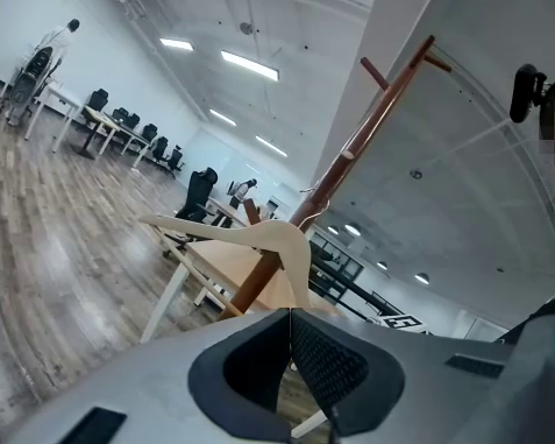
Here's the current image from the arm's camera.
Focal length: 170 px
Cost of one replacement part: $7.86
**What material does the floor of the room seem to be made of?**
The floor seems to be made of wood or wood-look planks.

**Find the depth of the surface at (428, 101). Give it in meters.**
1.43 meters

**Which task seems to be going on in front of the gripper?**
Handling a clothes hanger near a coat rack

**distance from camera to the surface at (272, 62)? Give it in meters.**
2.57 meters

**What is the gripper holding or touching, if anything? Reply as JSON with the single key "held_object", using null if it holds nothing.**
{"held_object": null}

**Where along the depth axis is the surface at (374, 259), counting from the camera? Give it in meters.**
4.70 meters

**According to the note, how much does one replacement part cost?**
$7.86

**From where the camera sits, does the surface at (226, 255) lie nearer than the rack at (343, 171)? Answer yes or no.**
No

